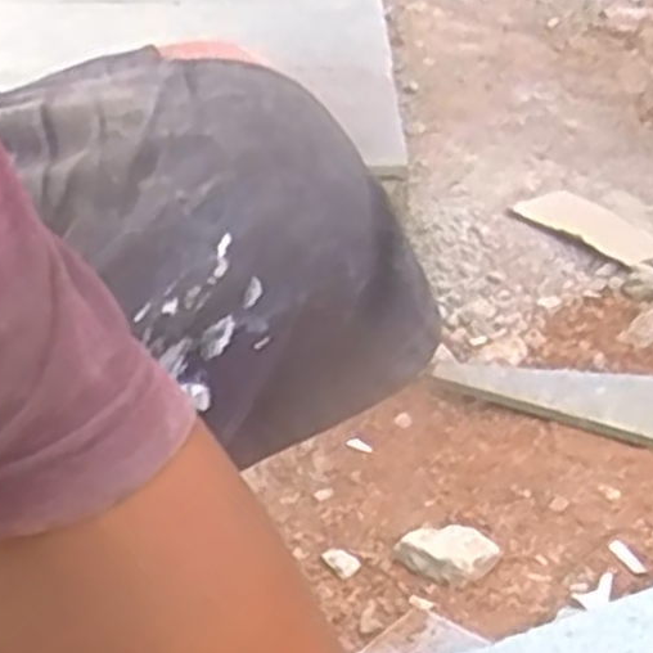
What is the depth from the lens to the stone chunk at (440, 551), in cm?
80.8
